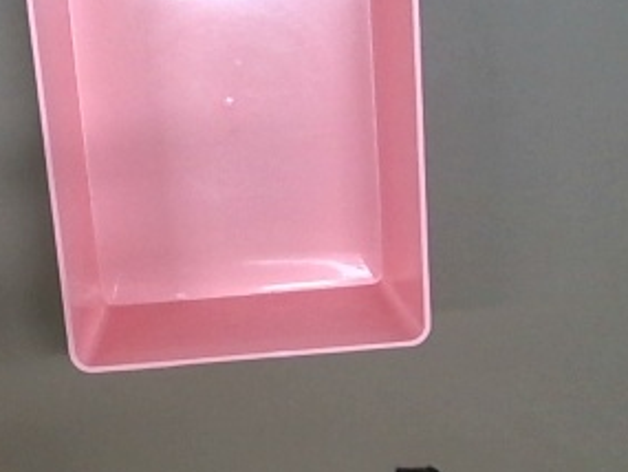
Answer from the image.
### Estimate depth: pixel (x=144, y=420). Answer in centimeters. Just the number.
68.5

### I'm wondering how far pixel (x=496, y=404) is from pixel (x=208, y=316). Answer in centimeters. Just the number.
25.0

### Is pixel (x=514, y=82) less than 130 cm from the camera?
Yes.

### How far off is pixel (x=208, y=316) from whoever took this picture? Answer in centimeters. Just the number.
63.1

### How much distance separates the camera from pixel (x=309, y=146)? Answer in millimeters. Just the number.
640

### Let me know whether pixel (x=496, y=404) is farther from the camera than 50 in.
No.

